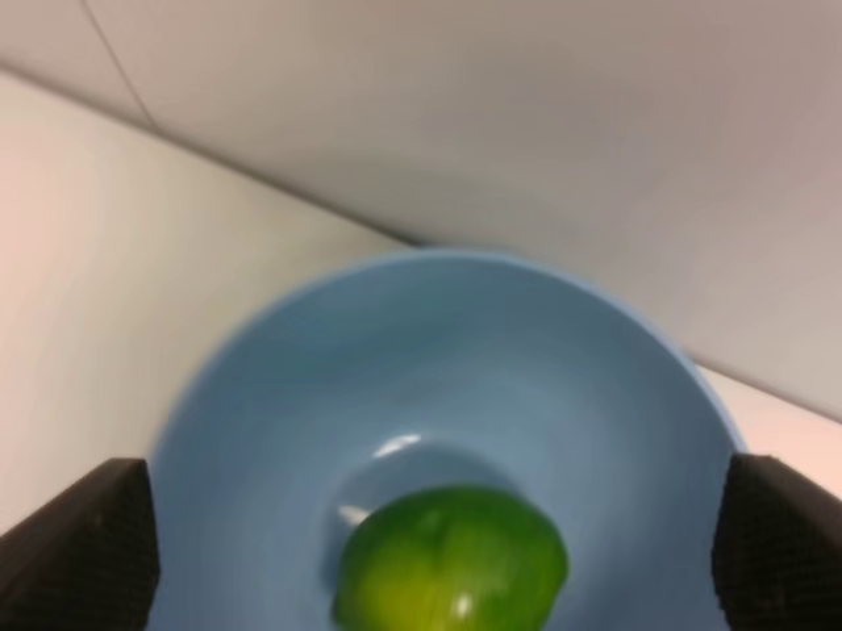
Assume the bowl at pixel (263, 395) stays where it is. Does the gripper need to move right to align with it?
A) No B) Yes
Answer: A)
Along the horizontal axis of the image, is the bowl at pixel (263, 395) left or right of the lime?
A) right B) left
Answer: B)
In the image, should the lime move up or down to reach the bowl at pixel (263, 395)?
A) down B) up
Answer: B)
